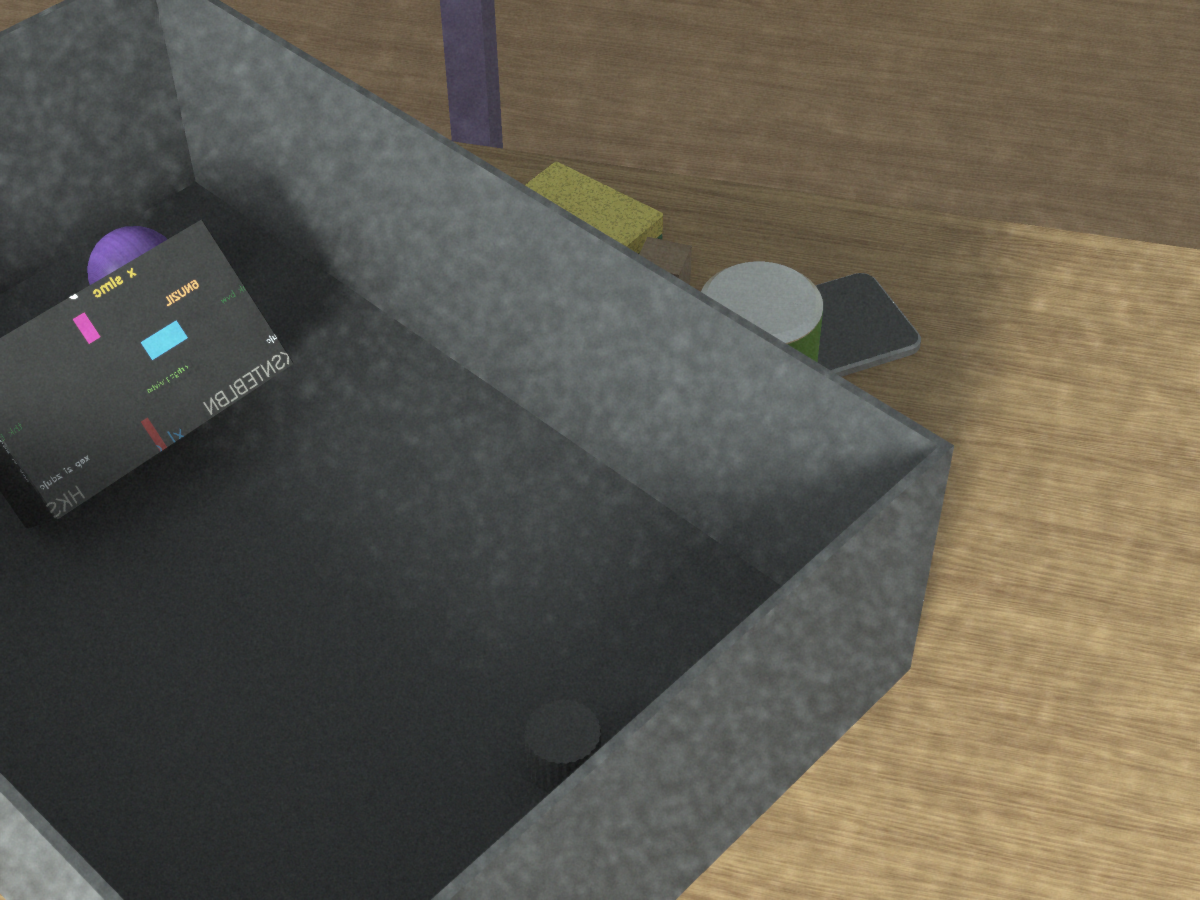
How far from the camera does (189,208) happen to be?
119.6cm

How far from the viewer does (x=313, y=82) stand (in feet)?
3.38

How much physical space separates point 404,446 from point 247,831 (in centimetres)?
26.2

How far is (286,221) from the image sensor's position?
1152 millimetres

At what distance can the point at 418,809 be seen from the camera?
87.8 centimetres

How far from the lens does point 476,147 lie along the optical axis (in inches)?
48.95

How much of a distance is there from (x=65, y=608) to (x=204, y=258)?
20.8 centimetres

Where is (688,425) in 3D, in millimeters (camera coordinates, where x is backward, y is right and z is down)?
(-950, 47, -13)

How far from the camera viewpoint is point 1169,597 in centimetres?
96.8

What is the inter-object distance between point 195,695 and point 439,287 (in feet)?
0.93

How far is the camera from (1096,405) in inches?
42.01

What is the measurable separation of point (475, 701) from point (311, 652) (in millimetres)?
93

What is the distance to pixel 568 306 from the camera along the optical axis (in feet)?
3.18

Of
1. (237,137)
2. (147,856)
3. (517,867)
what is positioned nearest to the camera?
(517,867)

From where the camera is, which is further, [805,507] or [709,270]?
[709,270]

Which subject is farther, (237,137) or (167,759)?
(237,137)

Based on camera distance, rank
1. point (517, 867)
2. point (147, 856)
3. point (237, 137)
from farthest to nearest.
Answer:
point (237, 137), point (147, 856), point (517, 867)

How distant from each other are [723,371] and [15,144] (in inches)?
18.86

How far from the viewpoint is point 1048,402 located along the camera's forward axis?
106.9 centimetres

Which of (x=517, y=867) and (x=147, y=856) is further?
(x=147, y=856)

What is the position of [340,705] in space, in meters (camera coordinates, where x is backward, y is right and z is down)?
(-0.920, -0.133, 0.131)

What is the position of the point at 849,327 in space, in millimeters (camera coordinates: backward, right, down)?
(-1103, 153, -75)

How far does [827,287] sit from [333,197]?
311 millimetres
